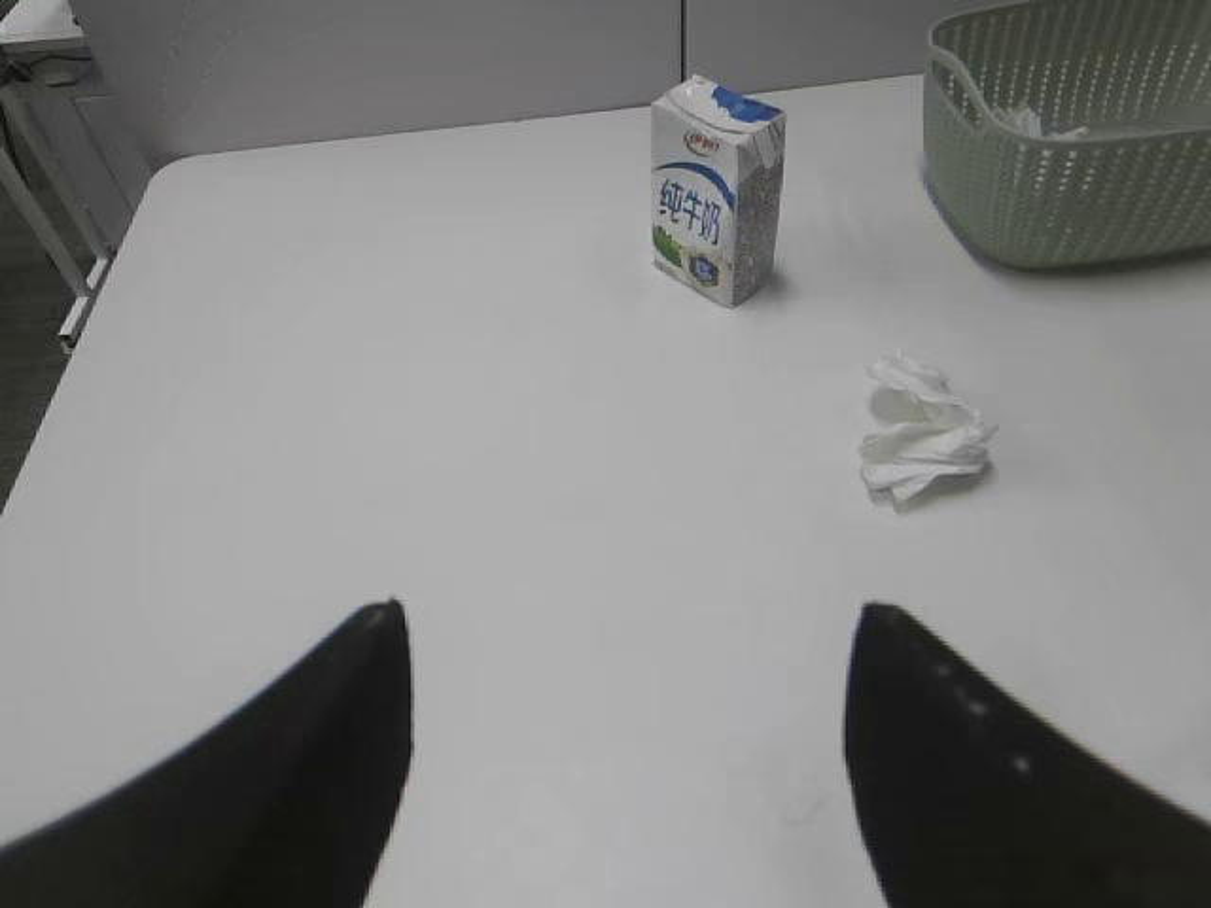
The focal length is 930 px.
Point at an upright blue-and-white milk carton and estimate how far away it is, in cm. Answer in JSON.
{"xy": [716, 192], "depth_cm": 46.7}
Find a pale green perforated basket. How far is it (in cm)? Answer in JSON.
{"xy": [1079, 171], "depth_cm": 45.9}
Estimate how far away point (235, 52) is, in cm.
62.4
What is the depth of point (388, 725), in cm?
11.0
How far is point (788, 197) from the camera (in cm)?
58.6
